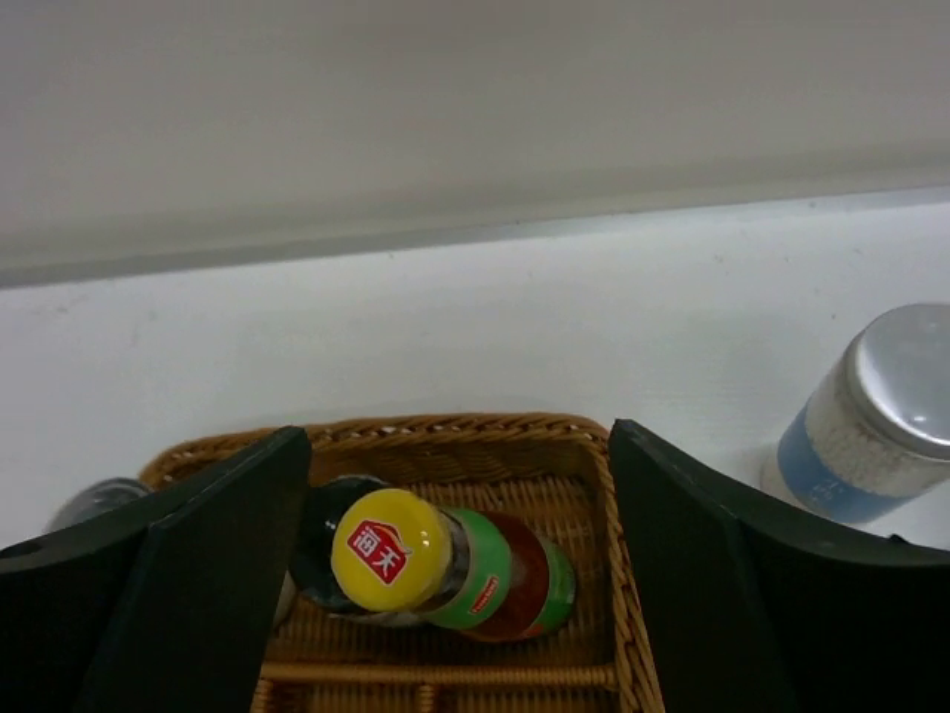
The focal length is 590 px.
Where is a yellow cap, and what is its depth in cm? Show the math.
Position in the image: (391, 556)
Edge pixels: (391, 489), (391, 611)
Span in pixels = 611 - 489 = 122 px
Actual span ~ 3.6 cm
Distance = focal length * actual span / span in pixels = 590 * 3.6 / 122 = 17.4 cm
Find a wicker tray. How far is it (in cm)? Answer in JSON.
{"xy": [532, 467], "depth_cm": 34.4}
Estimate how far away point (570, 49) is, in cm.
34.9
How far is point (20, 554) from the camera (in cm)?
7.2
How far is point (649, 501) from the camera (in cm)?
11.5
